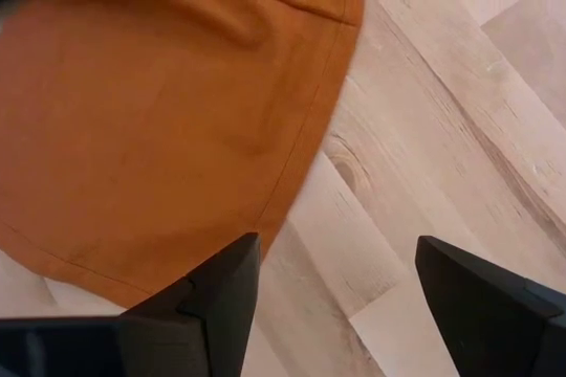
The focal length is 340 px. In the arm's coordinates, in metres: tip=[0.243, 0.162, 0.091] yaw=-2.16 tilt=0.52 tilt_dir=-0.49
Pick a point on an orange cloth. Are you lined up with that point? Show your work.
Orange cloth: pixel (152, 103)
Spot straight below the gripper: (329, 247)
Gap right in the image ≈ -0.114 m
Gap up in the image ≈ 0.091 m
Image right, in the arm's axes = (cos(yaw), sin(yaw)) = (cos(-2.16), sin(-2.16)) = (-0.556, -0.831)
Image up, in the arm's axes = (-sin(yaw), cos(yaw)) = (0.831, -0.556)
Move = gap right × image right + gap up × image up = -0.114 × (-0.556, -0.831) + 0.091 × (0.831, -0.556) = (0.139, 0.044) m
Goal = tip + move = (0.243, 0.162) + (0.139, 0.044) = (0.382, 0.206) m
Distance to move = √(0.139² + 0.044²) = 0.146 m
Lined up (within 0.02 m)? 0.146 ≥ 0.02, so no
